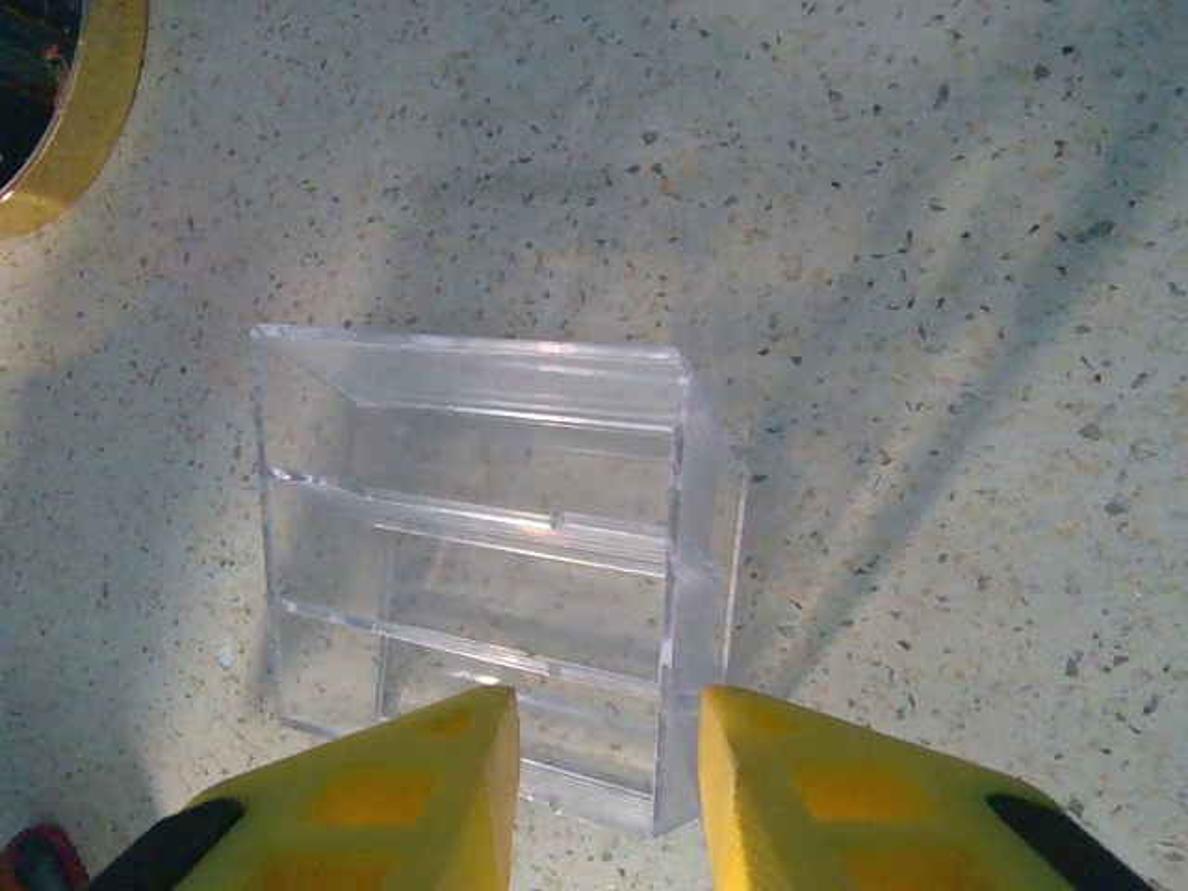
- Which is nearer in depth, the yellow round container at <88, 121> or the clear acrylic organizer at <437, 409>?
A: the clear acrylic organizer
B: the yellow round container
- A
